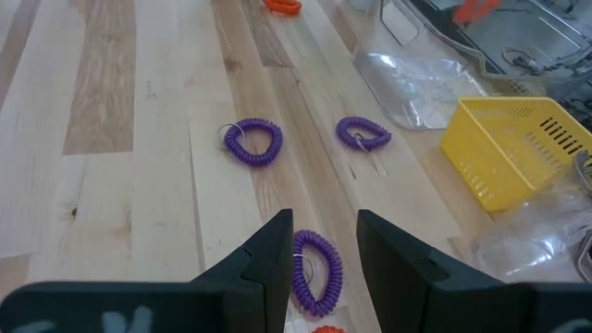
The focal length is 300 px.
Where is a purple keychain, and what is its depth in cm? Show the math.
Position in the image: (307, 237)
Edge pixels: (315, 315), (319, 235)
Apparent size = sqrt((319 - 315)^2 + (315 - 235)^2) = 80 px
True size ≈ 5.3 cm
Depth = focal length * true size / apparent size = 300 * 5.3 / 80 = 19.9 cm
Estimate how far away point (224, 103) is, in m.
0.286
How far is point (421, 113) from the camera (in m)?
0.355
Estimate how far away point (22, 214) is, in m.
0.182
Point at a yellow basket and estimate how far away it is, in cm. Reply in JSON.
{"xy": [512, 139], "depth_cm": 35.4}
